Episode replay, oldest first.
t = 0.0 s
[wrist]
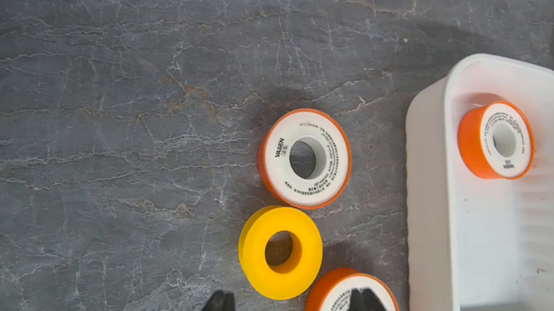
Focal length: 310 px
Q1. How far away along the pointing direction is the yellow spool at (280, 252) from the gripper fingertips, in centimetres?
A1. 11.3

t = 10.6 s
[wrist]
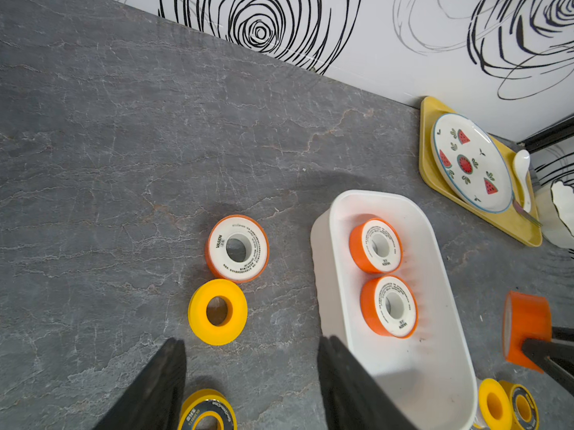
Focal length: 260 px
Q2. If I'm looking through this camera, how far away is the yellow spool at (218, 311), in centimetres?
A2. 27.9

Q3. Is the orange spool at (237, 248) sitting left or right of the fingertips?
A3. left

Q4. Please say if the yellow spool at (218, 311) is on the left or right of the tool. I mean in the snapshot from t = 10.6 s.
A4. left

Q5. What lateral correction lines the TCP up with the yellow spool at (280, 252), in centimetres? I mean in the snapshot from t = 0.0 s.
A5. 0.8 left

